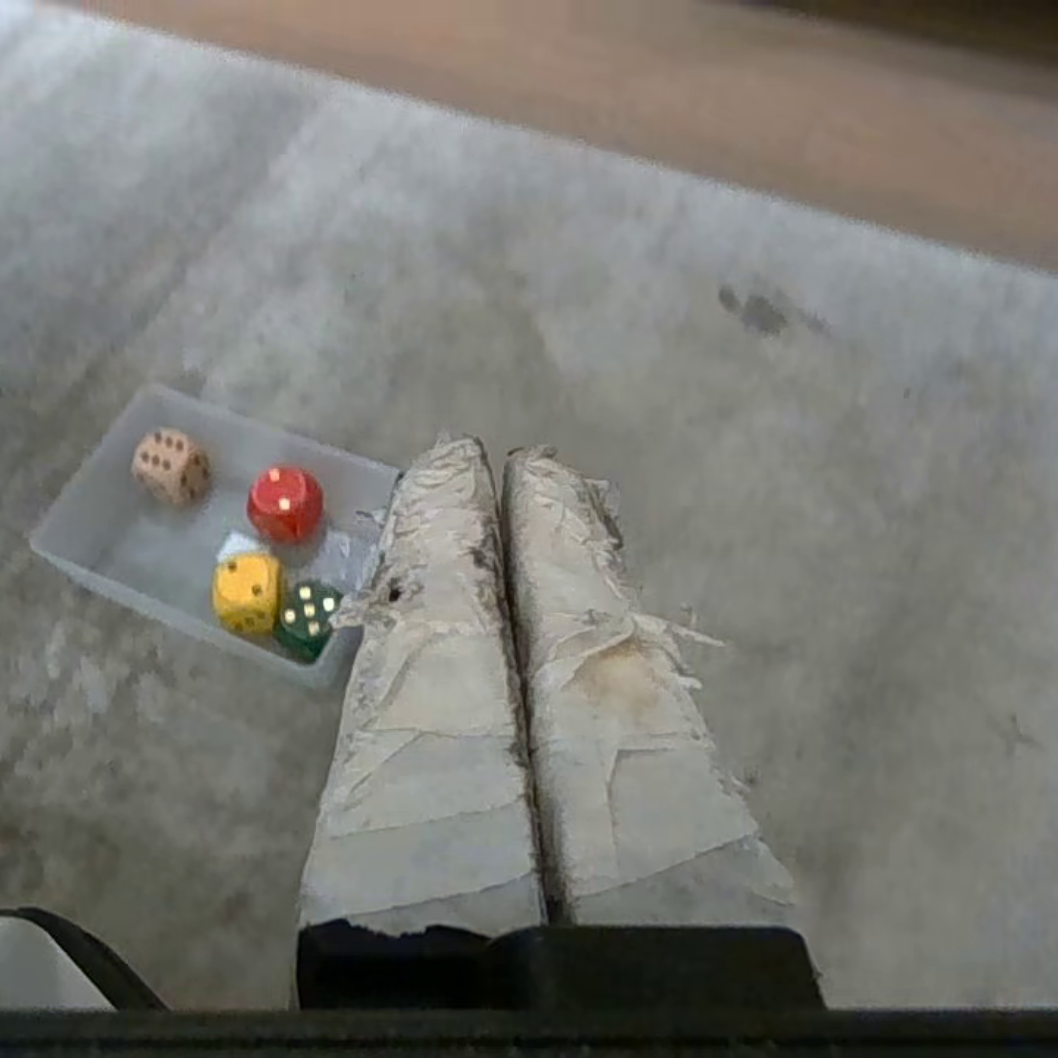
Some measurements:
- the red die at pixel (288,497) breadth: 6.1 centimetres.
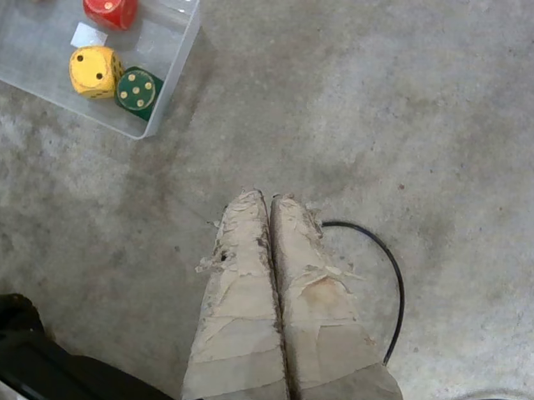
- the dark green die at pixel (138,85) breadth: 5.0 centimetres.
